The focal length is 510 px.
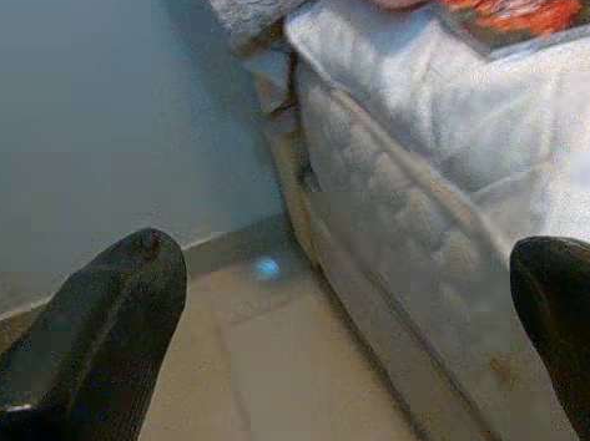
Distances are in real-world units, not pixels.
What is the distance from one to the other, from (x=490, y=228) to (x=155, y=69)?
2.338ft

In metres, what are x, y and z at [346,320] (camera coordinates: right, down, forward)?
(0.098, 0.193, 0.984)

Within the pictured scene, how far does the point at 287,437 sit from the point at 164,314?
839 mm

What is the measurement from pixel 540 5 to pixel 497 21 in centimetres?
5.1

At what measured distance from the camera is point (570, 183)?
1.050 feet

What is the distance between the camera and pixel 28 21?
2.700ft

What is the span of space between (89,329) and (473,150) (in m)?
0.383

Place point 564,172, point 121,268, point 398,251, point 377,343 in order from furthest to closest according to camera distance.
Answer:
point 377,343
point 398,251
point 564,172
point 121,268

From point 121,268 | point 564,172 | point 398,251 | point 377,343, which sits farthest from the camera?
point 377,343

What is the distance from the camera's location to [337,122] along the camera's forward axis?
0.634 m

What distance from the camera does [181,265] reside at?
0.337ft

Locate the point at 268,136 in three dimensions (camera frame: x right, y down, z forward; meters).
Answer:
(-0.048, -0.153, 0.924)

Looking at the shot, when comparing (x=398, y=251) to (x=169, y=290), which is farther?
(x=398, y=251)

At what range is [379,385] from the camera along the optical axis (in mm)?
880

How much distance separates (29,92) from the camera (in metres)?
0.872

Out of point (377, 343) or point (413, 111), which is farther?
point (377, 343)

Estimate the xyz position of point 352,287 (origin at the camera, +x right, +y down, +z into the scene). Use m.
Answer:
(0.092, 0.107, 0.820)

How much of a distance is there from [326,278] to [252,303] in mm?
162

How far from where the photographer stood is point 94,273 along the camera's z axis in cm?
7.8

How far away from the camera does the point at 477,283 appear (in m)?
0.418

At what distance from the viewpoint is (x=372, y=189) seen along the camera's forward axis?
1.896 ft

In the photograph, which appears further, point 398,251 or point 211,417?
point 211,417

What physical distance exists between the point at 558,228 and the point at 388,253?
0.946ft
